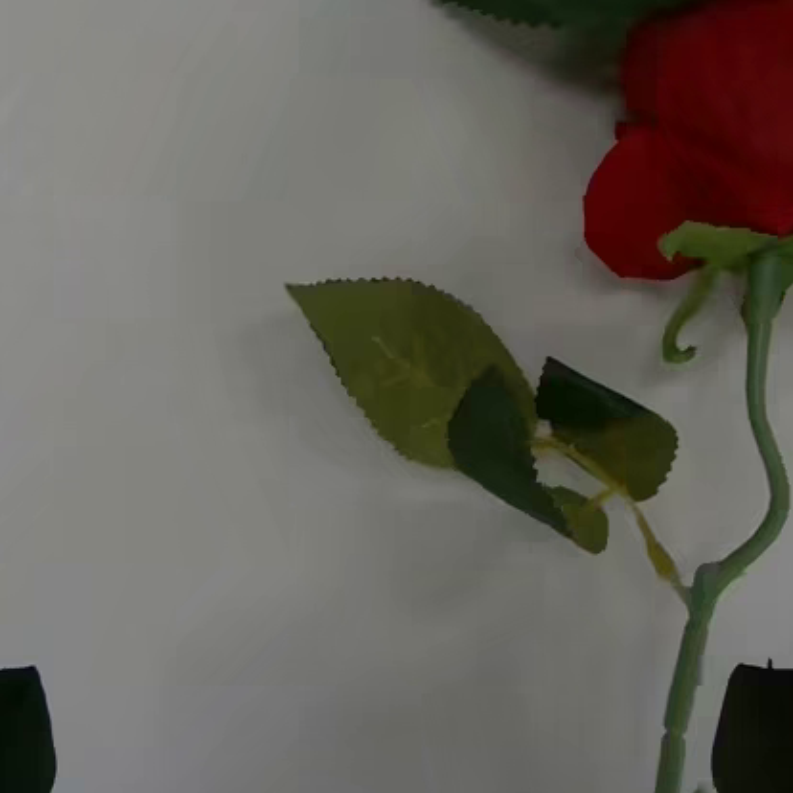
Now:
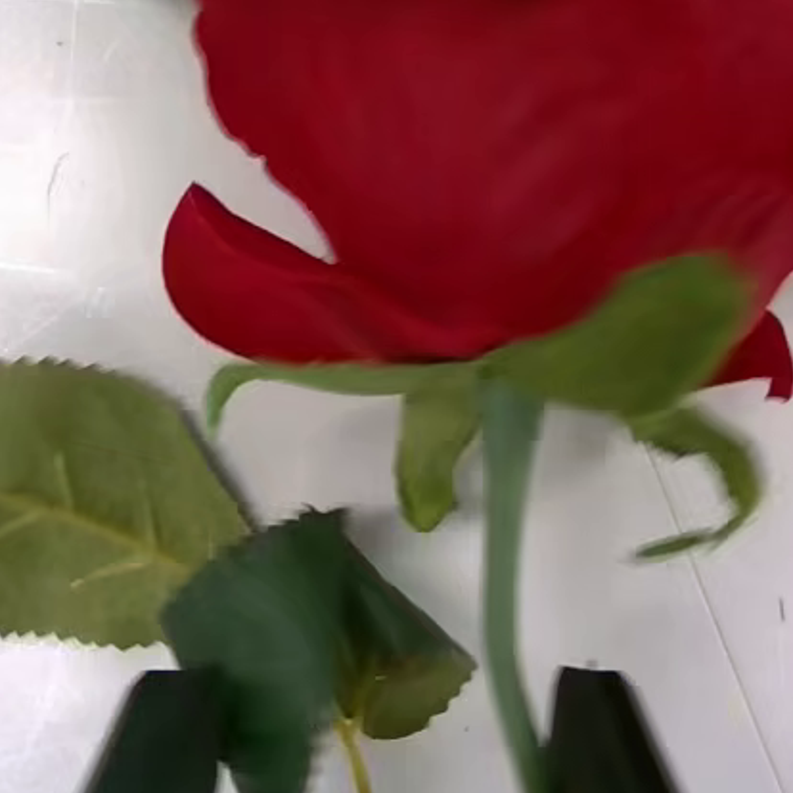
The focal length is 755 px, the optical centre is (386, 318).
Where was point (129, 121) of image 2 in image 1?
[478, 135]
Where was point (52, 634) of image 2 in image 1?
[423, 456]
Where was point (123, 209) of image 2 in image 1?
[473, 189]
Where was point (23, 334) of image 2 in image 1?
[413, 263]
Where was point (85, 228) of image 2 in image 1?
[451, 199]
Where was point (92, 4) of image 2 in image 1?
[459, 64]
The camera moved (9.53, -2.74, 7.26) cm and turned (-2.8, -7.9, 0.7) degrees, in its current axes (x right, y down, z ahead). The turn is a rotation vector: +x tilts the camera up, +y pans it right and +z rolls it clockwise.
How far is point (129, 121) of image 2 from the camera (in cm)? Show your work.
Match in image 1: (478, 135)
Lens distortion: small
Corrected for the turn = (478, 135) rotated by (2.8, 7.9, -0.7) degrees = (586, 88)
Disparity in x = 586 - 129 = 457 px
Pixels from centre = 586 - 386 = 200 px
Depth = (focal length × move right - pixels from centre × move ahead) / disparity = (755 × 9.53 - 200 × 7.26) / 457 = (7195.15 - 1452) / 457 = 5743.15 / 457 = 12.6 cm
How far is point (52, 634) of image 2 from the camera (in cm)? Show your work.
Match in image 1: (423, 456)
Lens distortion: small
Corrected for the turn = (423, 456) rotated by (2.8, 7.9, -0.7) degrees = (530, 419)
Disparity in x = 530 - 52 = 478 px
Pixels from centre = 530 - 386 = 144 px
Depth = (focal length × move right - pixels from centre × move ahead) / disparity = (755 × 9.53 - 144 × 7.26) / 478 = (7195.15 - 1045.44) / 478 = 6149.71 / 478 = 12.9 cm
